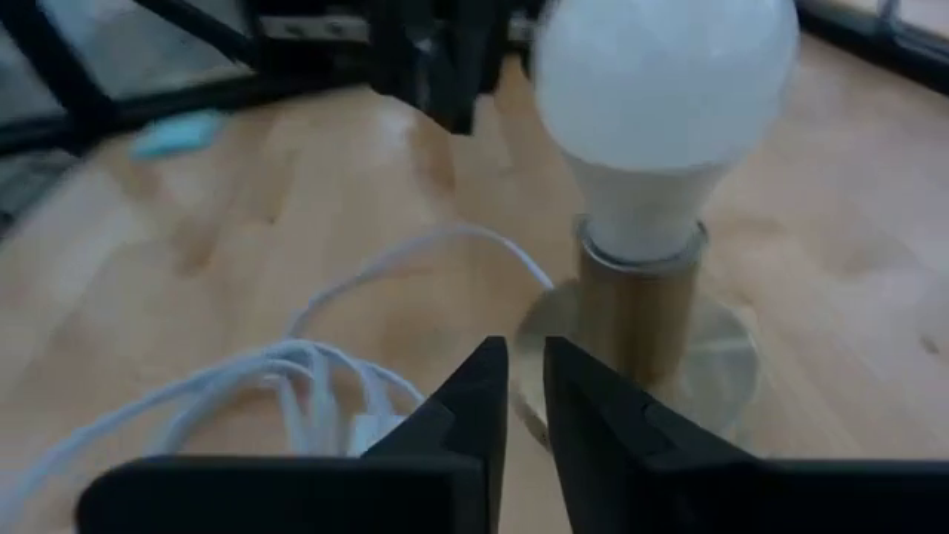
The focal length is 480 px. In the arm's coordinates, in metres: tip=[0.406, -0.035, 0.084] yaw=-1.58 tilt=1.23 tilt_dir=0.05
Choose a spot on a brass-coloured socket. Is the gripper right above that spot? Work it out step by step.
Brass-coloured socket: at (638, 303)
Going straight down, the gripper lands at: (552, 523)
Error right in the picture ≈ 0.035 m
Error up in the picture ≈ 0.038 m
Picture right, in the arm's axes = (cos(yaw), sin(yaw)) = (cos(-1.58), sin(-1.58)) = (-0.009, -1.000)
Picture up, in the arm's axes = (-sin(yaw), cos(yaw)) = (1.000, -0.009)
Move = error right · picture right + error up · picture up = 0.035 · (-0.009, -1.000) + 0.038 · (1.000, -0.009) = (0.038, -0.035) m
New position = tip + move = (0.406, -0.035) + (0.038, -0.035) = (0.444, -0.070) m
Length of the move = √(0.038² + (-0.035)²) = 0.052 m
Lined up (within 0.02 m)? 0.052 ≥ 0.02, so no
